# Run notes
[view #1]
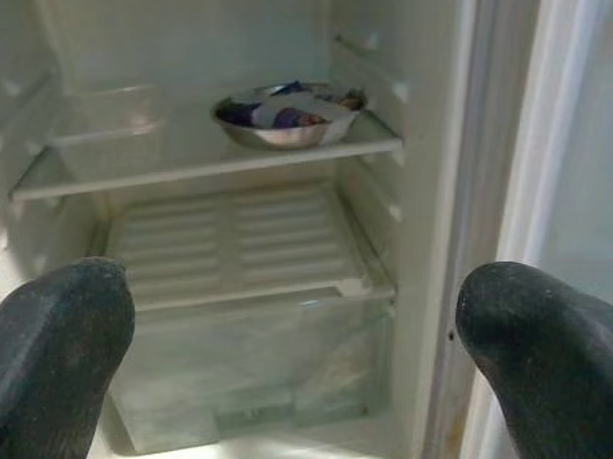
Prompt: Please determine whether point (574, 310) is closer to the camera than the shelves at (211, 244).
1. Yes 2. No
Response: 1

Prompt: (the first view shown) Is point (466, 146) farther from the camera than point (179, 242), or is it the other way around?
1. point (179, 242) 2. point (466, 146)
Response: 1

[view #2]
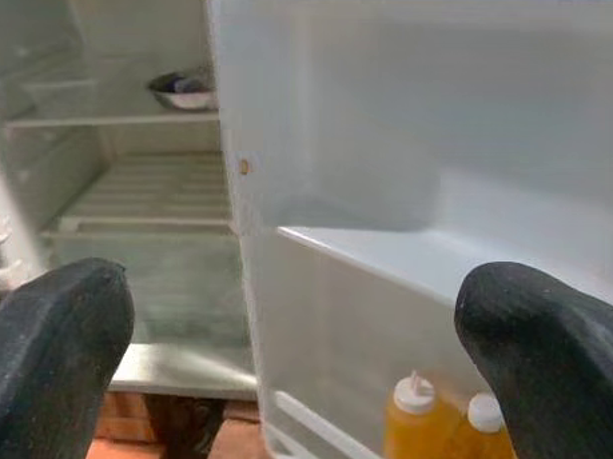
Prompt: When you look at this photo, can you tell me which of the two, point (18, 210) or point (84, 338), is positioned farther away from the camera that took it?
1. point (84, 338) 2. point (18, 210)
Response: 2

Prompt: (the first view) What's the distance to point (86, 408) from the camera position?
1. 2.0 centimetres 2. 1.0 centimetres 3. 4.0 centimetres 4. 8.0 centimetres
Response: 4

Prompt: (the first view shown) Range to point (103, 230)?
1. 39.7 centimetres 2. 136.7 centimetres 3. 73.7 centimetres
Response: 3

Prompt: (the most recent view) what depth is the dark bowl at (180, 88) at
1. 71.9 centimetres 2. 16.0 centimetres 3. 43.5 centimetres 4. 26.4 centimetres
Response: 1

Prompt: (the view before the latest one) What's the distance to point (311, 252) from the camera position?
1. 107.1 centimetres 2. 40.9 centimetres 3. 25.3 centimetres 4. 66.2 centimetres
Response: 4

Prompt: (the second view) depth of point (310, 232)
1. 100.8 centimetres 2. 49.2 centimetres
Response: 2

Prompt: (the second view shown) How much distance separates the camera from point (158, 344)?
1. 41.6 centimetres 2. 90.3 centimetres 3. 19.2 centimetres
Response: 2

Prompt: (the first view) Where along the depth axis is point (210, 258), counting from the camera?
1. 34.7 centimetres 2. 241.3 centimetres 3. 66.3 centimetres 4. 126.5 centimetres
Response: 3

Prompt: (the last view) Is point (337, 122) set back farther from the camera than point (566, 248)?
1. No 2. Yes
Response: 2

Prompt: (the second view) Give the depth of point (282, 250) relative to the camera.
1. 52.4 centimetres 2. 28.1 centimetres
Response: 1

